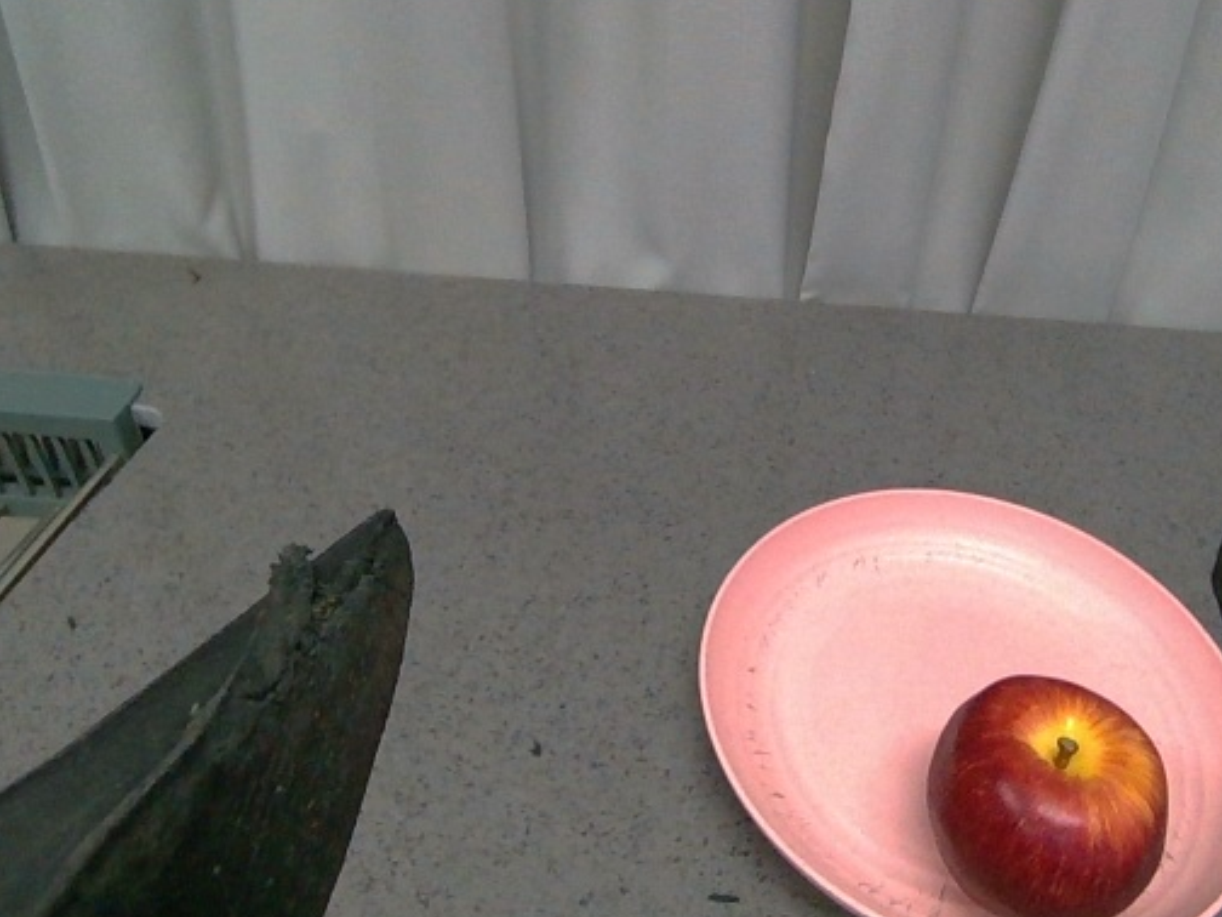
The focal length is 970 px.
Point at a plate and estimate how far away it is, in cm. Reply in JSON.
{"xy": [861, 644], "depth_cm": 43.8}
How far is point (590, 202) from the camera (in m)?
0.68
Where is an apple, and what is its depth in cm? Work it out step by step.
Position in the image: (1051, 799)
Edge pixels: (929, 804), (1167, 804)
Size in pixels = 1167 - 929 = 238 px
Real size ~ 7.5 cm
Distance from the camera = focal length * real size / size in pixels = 970 * 7.5 / 238 = 30.6 cm
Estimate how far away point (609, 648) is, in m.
0.43
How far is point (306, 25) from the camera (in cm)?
61.9
